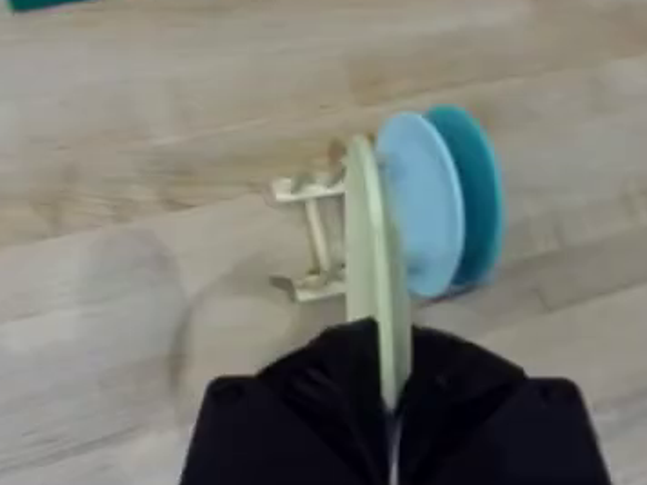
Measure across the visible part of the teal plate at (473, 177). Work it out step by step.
Physical span ≈ 10.5 cm
Opposite edges: (456, 107), (483, 281)
Apparent span = sqrt((483 - 456)^2 + (281 - 107)^2) = 176 px
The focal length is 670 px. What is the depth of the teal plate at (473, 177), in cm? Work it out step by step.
Depth = focal length * physical span / apparent span = 670 * 10.5 / 176 = 40.0 cm
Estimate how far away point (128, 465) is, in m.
0.420
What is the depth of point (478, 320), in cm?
48.9
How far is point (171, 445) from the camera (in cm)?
42.7
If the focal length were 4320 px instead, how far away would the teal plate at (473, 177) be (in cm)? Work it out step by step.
Depth = focal length * physical span / apparent span = 4320 * 10.5 / 176 = 257.7 cm
